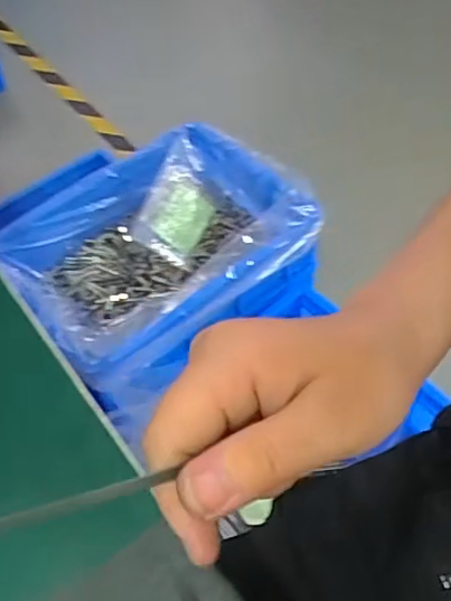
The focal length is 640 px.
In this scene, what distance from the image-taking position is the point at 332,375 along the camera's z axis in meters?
0.205

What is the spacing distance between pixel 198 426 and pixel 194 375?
0.64 inches

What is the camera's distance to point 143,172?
39.69 inches

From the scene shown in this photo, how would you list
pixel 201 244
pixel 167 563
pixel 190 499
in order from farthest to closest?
pixel 201 244, pixel 167 563, pixel 190 499

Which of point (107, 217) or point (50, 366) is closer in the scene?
point (50, 366)

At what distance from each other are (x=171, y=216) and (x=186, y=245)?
0.153 ft

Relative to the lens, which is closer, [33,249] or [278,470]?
[278,470]

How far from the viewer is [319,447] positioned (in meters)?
0.194

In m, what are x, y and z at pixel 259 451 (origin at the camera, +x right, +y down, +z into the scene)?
(0.010, 0.045, 0.188)

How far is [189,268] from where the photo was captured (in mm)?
973

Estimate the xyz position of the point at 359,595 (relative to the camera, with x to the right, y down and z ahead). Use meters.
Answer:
(0.083, 0.183, 0.379)

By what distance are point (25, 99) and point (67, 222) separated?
68.1 cm

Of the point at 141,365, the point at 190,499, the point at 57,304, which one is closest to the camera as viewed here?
the point at 190,499

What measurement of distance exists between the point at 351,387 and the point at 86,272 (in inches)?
32.62

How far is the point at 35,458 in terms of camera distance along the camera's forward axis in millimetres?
260

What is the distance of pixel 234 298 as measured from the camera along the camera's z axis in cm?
87.0

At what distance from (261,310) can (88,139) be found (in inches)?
31.65

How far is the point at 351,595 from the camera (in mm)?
379

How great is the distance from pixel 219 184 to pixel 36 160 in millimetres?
712

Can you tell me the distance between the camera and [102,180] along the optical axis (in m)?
0.985

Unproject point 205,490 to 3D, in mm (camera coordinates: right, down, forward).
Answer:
(-6, 55, 182)

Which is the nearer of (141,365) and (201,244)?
(141,365)

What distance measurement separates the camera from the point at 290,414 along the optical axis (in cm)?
19.5
